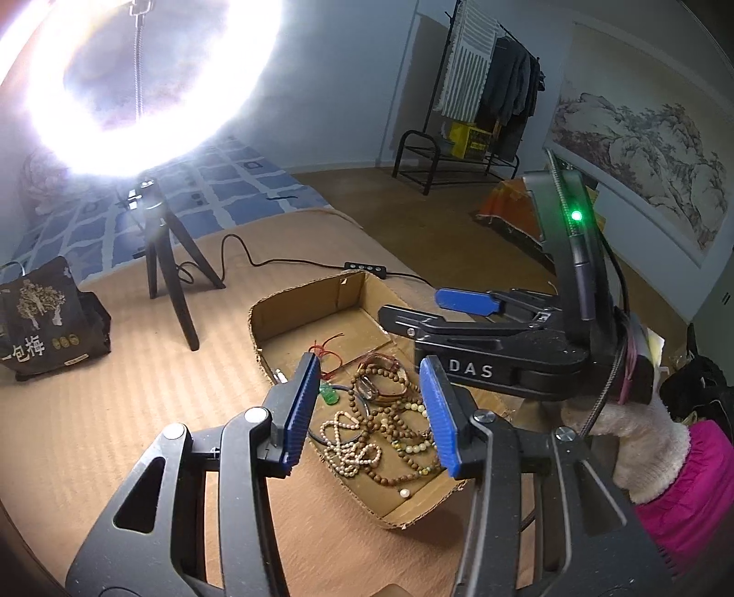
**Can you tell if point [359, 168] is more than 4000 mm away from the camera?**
No.

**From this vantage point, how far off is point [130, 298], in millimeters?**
321 mm.

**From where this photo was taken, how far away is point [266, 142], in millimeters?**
1409 mm.

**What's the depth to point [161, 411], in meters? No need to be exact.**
0.22 m.

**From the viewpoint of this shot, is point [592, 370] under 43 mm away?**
No.

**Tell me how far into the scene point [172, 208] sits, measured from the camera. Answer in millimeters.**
557 mm.

